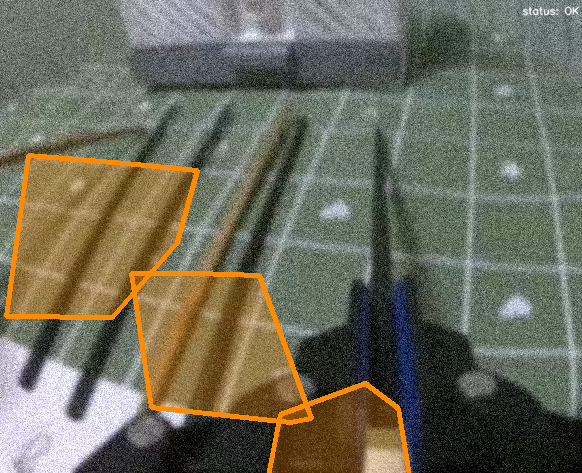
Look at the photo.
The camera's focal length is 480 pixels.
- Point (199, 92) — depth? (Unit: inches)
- 15.2 inches
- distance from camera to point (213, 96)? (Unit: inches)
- 14.9 inches
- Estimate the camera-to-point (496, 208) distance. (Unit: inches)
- 9.6 inches
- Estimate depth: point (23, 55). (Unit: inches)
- 29.5 inches
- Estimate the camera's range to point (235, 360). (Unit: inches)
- 8.3 inches
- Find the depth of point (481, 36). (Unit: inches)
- 15.5 inches
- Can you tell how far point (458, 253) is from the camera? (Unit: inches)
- 9.0 inches
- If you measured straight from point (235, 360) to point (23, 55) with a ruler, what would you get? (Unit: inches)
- 32.2 inches
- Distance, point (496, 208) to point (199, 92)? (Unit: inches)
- 10.2 inches
